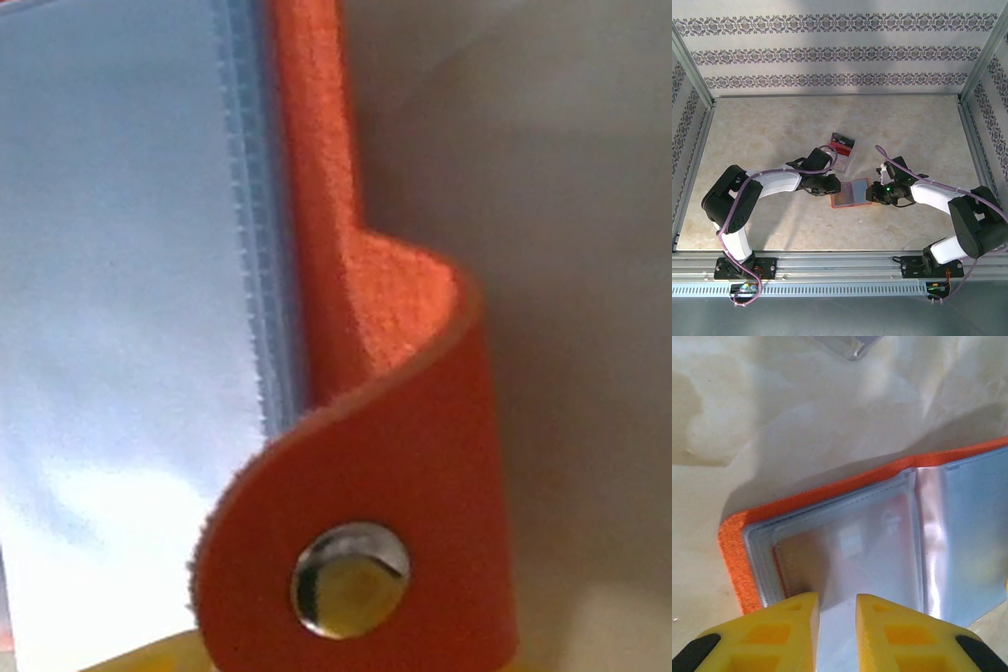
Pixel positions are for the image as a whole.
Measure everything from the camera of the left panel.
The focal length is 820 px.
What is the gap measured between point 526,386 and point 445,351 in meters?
0.03

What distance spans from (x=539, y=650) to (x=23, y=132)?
0.08m

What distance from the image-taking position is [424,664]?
0.211 feet

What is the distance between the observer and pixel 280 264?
0.08 metres

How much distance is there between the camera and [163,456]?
0.288 feet

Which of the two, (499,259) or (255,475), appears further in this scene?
(499,259)

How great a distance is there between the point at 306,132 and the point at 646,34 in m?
0.03

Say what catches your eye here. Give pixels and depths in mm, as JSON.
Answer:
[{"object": "metal stud", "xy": [351, 587], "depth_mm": 61}]

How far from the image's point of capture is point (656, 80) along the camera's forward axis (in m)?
0.07

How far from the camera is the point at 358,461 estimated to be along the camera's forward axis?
61mm

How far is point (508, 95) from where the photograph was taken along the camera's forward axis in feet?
0.27

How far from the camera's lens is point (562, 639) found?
0.09 m

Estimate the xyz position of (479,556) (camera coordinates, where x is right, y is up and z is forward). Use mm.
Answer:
(11, -17, 64)

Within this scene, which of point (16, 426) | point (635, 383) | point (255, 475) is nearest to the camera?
point (255, 475)

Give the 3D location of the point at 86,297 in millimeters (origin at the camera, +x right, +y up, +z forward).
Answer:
(-28, 4, 90)

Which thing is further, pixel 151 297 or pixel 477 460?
pixel 151 297

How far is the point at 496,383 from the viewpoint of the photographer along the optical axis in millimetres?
88
